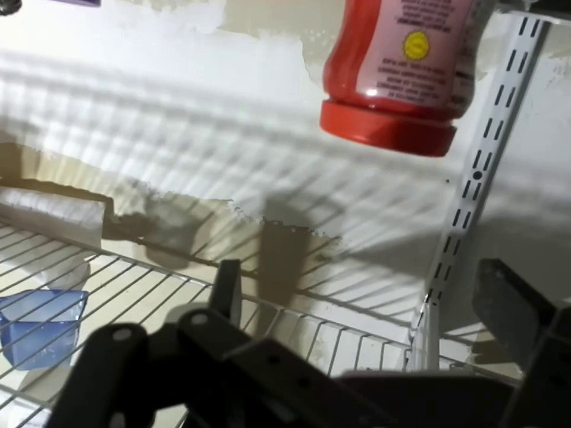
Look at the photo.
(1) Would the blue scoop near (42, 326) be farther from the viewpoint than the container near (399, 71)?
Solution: yes
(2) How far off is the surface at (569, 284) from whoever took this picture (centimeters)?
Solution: The surface at (569, 284) sits about 46.7 cm away.
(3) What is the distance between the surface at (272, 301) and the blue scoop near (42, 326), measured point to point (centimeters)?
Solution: About 26.3 cm.
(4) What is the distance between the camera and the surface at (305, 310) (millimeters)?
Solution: I'd estimate 556 mm.
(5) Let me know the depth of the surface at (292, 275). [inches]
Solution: It's roughly 21.6 in from the lens.
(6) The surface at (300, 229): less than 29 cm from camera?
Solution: no
